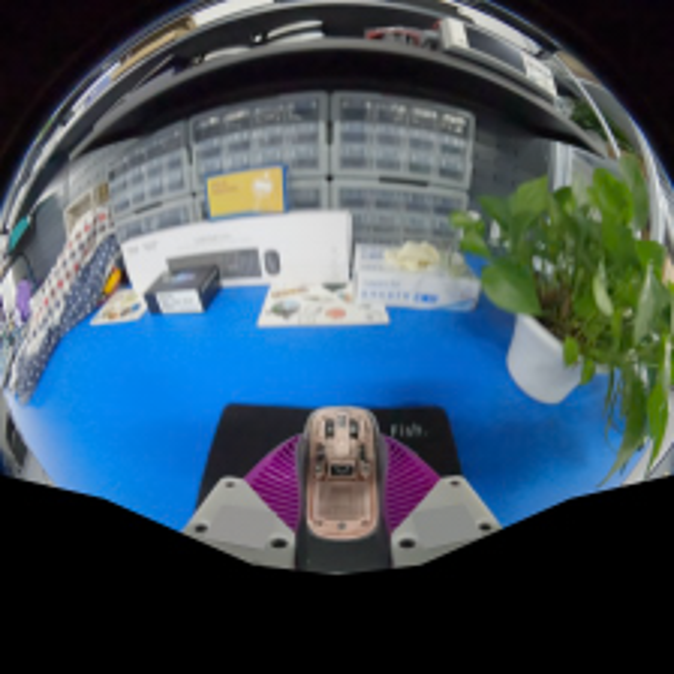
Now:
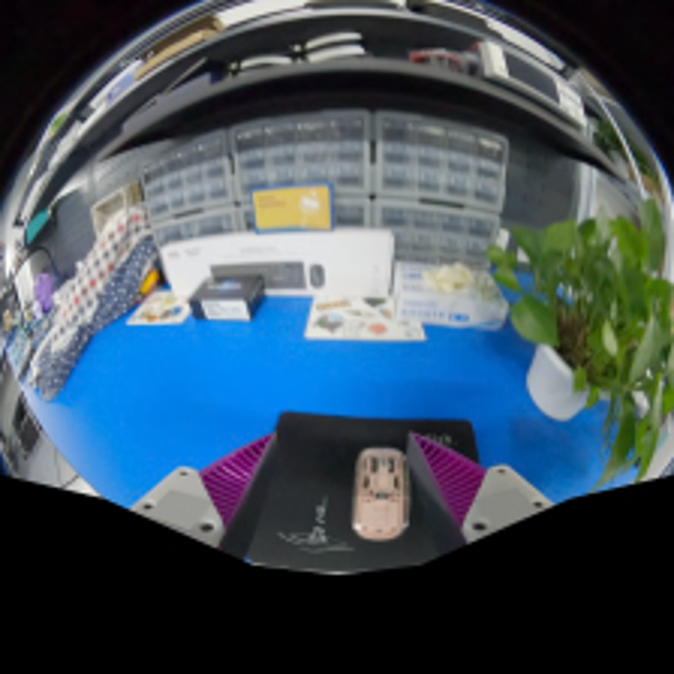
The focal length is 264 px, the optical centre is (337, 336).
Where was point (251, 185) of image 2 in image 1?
[207, 173]
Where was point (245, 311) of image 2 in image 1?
[197, 301]
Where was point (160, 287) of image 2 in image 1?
[123, 285]
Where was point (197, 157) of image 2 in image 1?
[157, 151]
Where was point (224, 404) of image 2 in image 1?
[171, 399]
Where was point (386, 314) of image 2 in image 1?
[346, 298]
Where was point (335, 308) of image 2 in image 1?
[292, 295]
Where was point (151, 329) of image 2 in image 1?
[112, 327]
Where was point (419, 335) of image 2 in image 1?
[382, 318]
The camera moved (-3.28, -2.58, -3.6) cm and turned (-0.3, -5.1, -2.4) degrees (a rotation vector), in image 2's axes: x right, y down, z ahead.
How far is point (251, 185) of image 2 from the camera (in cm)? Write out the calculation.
Same point in image 1: (207, 173)
Lens distortion: too large to triangulate
Estimated depth ≈ 46.9 cm
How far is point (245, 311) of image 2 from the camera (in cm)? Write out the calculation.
Same point in image 1: (197, 301)
Lens distortion: too large to triangulate
Estimated depth ≈ 48.3 cm
